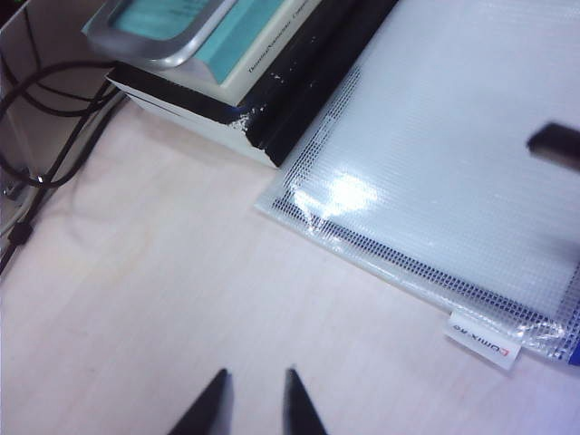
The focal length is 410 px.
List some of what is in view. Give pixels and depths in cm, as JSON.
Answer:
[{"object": "bag", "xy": [452, 171], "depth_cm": 29.6}]

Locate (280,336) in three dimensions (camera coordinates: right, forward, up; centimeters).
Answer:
(-1.2, 28.6, -8.2)

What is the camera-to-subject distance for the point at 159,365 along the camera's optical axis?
1.013 feet

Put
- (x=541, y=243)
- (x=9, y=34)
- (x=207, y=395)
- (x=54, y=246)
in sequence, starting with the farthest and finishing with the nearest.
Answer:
(x=54, y=246) → (x=9, y=34) → (x=541, y=243) → (x=207, y=395)

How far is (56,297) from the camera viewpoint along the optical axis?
0.376m

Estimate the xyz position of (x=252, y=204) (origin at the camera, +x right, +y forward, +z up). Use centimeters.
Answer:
(-3.8, 34.6, 1.2)

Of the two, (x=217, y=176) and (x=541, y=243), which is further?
(x=217, y=176)

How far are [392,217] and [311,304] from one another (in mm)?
85

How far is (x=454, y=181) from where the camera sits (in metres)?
0.292

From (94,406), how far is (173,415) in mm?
71

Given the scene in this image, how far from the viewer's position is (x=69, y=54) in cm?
41.1

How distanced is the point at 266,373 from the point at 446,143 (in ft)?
0.688

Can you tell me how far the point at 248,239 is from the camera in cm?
33.1

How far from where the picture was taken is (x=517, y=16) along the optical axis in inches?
13.26

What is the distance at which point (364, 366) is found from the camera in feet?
0.848

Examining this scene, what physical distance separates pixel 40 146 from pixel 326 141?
1.039 feet

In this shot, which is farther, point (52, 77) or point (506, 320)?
point (52, 77)

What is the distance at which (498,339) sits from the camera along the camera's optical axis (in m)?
0.239
